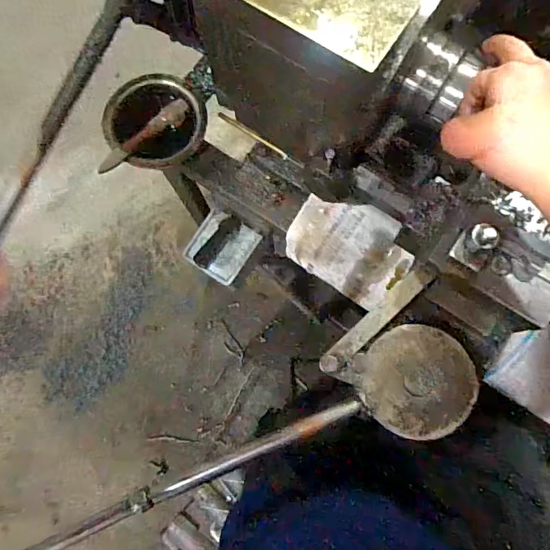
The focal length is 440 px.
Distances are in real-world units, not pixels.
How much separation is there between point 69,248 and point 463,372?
1.297m

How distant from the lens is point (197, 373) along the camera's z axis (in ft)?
4.286

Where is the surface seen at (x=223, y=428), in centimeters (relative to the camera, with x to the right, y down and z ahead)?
(-14.4, 43.2, 125.1)

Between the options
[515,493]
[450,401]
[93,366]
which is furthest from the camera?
[93,366]

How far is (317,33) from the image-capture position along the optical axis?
0.326 m

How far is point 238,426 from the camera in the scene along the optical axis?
4.111ft

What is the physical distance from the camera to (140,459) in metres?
1.247

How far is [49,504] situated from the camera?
3.814 feet

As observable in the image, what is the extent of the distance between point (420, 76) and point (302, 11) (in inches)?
4.56

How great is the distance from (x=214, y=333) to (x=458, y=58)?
1.064 metres

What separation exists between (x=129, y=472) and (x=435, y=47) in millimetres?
1254

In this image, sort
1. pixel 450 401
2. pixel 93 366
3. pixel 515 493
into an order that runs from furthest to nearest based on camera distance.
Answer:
1. pixel 93 366
2. pixel 515 493
3. pixel 450 401

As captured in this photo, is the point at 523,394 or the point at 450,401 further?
the point at 523,394

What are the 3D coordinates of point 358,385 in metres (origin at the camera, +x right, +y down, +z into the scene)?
(0.076, 0.100, 0.401)

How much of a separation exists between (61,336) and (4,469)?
400 mm

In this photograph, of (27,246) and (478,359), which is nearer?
(478,359)

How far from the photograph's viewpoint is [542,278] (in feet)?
1.261

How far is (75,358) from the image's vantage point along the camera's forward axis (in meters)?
1.303

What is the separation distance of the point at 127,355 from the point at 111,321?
4.53 inches

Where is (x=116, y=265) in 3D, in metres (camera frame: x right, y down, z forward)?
(-0.494, -0.029, 1.377)

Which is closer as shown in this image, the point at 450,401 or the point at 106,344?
the point at 450,401

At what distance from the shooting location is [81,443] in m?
1.259

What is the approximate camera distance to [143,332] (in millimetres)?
1336
